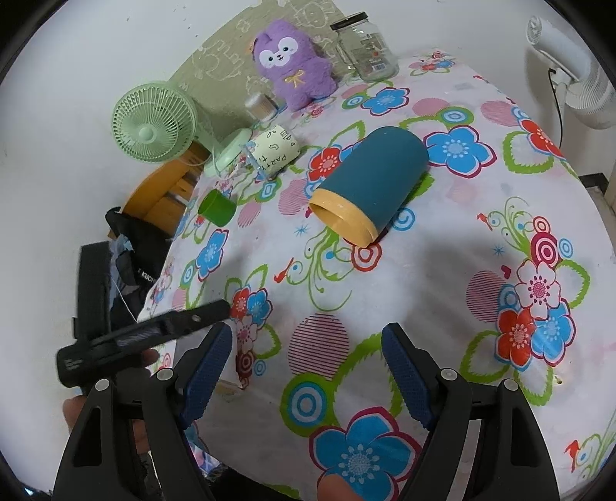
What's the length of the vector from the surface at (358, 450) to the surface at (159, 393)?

The real-world distance between the surface at (358, 450) and the surface at (159, 393) is approximately 5.7 inches.

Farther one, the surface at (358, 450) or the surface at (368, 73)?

In this photo, of the surface at (358, 450) and the surface at (368, 73), the more distant one is the surface at (368, 73).

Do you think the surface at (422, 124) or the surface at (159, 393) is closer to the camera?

Checking the surface at (422, 124) against the surface at (159, 393), the one with less depth is the surface at (159, 393).

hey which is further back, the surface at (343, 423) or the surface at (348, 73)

Given the surface at (343, 423) and the surface at (348, 73), the farther one from the lens is the surface at (348, 73).

